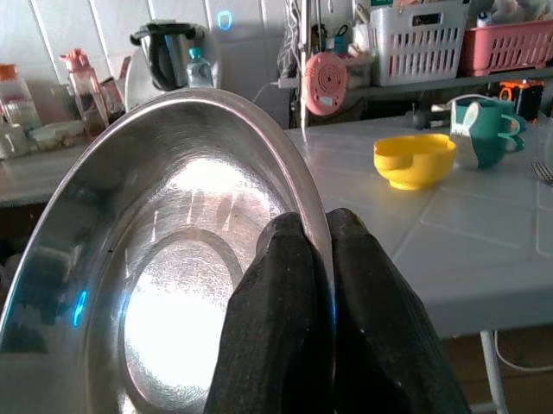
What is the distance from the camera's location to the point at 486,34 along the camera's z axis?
928 mm

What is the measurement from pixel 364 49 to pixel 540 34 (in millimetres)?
457

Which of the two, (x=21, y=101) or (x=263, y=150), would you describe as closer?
(x=263, y=150)

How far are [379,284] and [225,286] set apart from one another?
0.08 m

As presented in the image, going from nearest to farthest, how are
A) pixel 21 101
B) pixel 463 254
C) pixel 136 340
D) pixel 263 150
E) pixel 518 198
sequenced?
pixel 263 150 → pixel 136 340 → pixel 463 254 → pixel 518 198 → pixel 21 101

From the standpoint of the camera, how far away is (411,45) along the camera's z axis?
0.93 meters

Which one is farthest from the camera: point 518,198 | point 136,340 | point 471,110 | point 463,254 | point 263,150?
point 471,110

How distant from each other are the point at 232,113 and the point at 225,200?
1.84 inches

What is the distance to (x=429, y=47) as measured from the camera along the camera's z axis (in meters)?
0.93

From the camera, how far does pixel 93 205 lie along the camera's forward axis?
17.0cm

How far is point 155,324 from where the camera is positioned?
15.1 cm

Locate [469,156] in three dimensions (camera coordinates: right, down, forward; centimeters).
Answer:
(28.7, -6.9, 52.5)

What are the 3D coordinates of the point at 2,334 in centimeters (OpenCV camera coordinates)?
(-11.8, 5.7, 15.0)

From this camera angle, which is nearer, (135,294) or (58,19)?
(135,294)

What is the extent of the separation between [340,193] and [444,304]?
0.799ft

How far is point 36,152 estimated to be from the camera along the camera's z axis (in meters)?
1.04

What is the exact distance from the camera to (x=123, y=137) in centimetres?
15.0

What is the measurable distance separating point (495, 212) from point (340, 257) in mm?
406

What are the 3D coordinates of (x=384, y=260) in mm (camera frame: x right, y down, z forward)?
(21, 12, 70)

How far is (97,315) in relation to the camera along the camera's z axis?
0.564 ft

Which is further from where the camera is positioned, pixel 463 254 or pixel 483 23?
pixel 483 23

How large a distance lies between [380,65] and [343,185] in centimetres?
56.7

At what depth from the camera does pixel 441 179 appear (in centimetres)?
50.5
